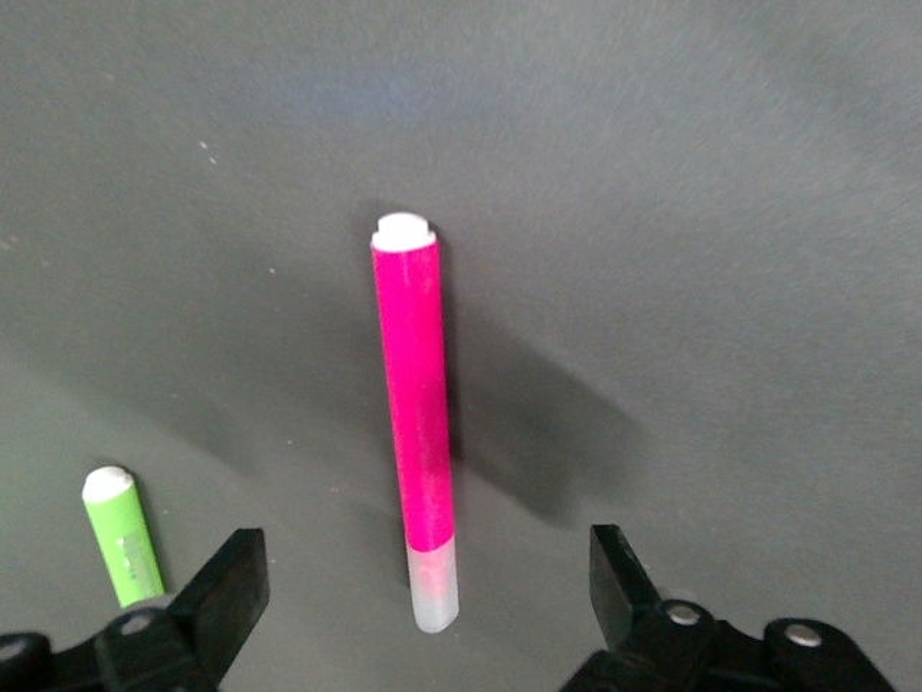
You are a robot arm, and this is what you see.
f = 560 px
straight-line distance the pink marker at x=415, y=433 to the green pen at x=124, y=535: 13.5 cm
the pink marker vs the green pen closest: the pink marker
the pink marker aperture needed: 1.5 cm
